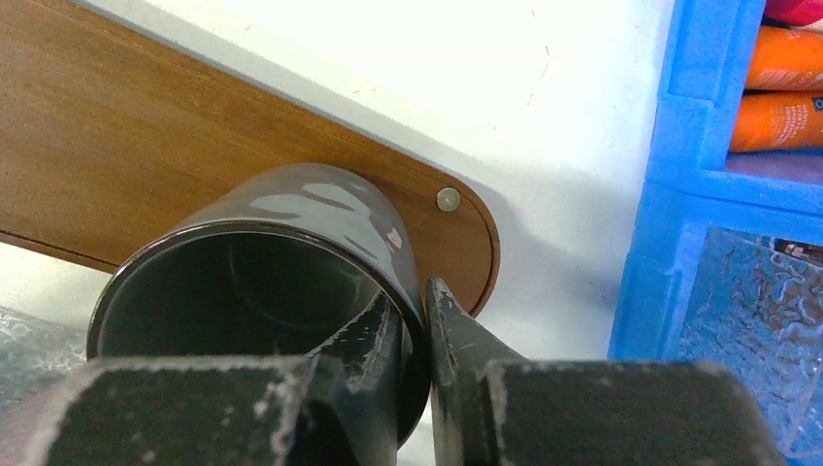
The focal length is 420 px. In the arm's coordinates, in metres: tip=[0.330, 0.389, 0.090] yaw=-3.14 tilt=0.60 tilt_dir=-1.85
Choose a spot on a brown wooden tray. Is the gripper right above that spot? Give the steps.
Brown wooden tray: pixel (138, 131)
Where the gripper would land: (385, 221)
Gap right in the picture ≈ -0.103 m
Gap up in the picture ≈ 0.051 m
Picture right, in the arm's axes = (cos(yaw), sin(yaw)) = (cos(-3.14), sin(-3.14)) = (-1.000, -0.002)
Picture up, in the arm's axes = (-sin(yaw), cos(yaw)) = (0.002, -1.000)
Move = gap right × picture right + gap up × picture up = -0.103 × (-1.000, -0.002) + 0.051 × (0.002, -1.000) = (0.103, -0.051) m
Target = tip + move = (0.330, 0.389) + (0.103, -0.051) = (0.433, 0.338) m
Distance to move = √(0.103² + (-0.051)²) = 0.115 m
Lined up (within 0.02 m)? 0.115 ≥ 0.02, so no
